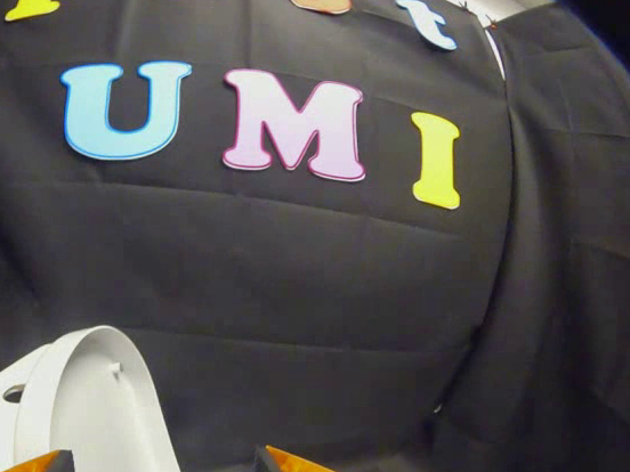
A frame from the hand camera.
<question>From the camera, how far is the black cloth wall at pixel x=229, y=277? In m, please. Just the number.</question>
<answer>0.886</answer>
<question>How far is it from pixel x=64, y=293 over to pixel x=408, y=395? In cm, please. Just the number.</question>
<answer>109.7</answer>
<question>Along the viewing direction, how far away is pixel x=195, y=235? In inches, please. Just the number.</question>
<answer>33.7</answer>
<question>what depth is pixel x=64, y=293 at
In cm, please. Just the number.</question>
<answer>76.8</answer>
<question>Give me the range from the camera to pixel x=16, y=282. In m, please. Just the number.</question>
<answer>0.730</answer>
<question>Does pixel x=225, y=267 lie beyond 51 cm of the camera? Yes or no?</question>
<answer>yes</answer>
